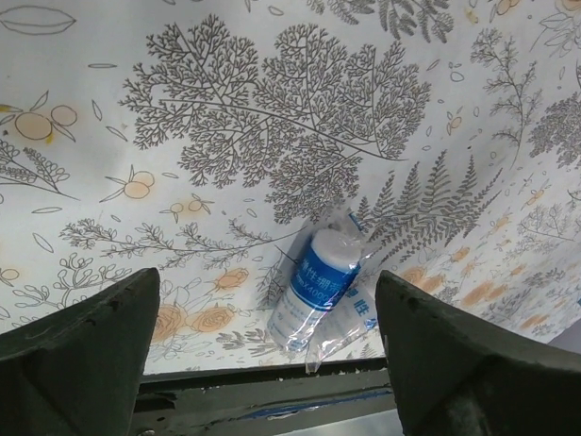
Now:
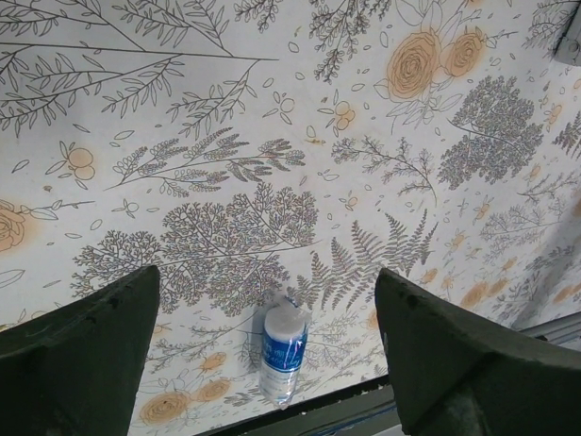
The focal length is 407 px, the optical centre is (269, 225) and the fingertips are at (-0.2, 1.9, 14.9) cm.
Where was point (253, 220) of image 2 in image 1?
[364, 93]
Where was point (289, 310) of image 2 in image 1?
[342, 234]
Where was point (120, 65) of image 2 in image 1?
out of view
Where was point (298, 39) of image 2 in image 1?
out of view
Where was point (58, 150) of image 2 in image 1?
out of view
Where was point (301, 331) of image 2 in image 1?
[356, 261]
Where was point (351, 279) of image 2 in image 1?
[403, 226]
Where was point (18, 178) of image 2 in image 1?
out of view
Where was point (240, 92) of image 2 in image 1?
out of view
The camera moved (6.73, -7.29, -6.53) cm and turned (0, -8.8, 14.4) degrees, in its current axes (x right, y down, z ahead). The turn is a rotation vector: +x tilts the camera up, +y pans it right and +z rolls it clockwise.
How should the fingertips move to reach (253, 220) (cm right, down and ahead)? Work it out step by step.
Same point in image 1: (364, 93)
Lens distortion: small
Without the rotation = (364, 93) rotated by (0, 8.8, -14.4) degrees = (394, 59)
Parallax in y = 59 − 220 = -161 px
Pixels from centre = 59 − 225 = -166 px
Depth = (focal length × move down − pixels from centre × move ahead) / parallax = (407 × (-7.29) − (-166) × (-6.53)) / (-161) = (-2967.03 − 1083.98) / (-161) = -4051.01 / (-161) = 25.2 cm
Right of the camera = (x − centre x) × depth / focal length = (253 − 269) × 25.2 / 407 = -1.0 cm
Down from the camera = (y − centre y) × depth / focal length = (220 − 225) × 25.2 / 407 = -0.3 cm
From the fingertips = (right, down, depth) − fingertips = (-1.0, -0.3, 25.2) − (-0.2, 1.9, 14.9) = (-0.8, -2.2, 10.3) cm
Between the fingers? no
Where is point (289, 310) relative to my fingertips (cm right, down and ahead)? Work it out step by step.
Same point in image 1: (342, 234)
Lens distortion: small
Without the rotation = (342, 234) rotated by (0, 8.8, -14.4) degrees = (408, 207)
Parallax in x = 408 − 289 = 119 px
Pixels from centre = 408 − 269 = 139 px
Depth = (focal length × move right − pixels from centre × move ahead) / parallax = (407 × 6.73 − 139 × (-6.53)) / 119 = (2739.11 − (-907.67)) / 119 = 3646.78 / 119 = 30.6 cm
Right of the camera = (x − centre x) × depth / focal length = (289 − 269) × 30.6 / 407 = 1.5 cm
Down from the camera = (y − centre y) × depth / focal length = (310 − 225) × 30.6 / 407 = 6.4 cm
From the fingertips = (right, down, depth) − fingertips = (1.5, 6.4, 30.6) − (-0.2, 1.9, 14.9) = (1.7, 4.5, 15.7) cm
Between the fingers? no
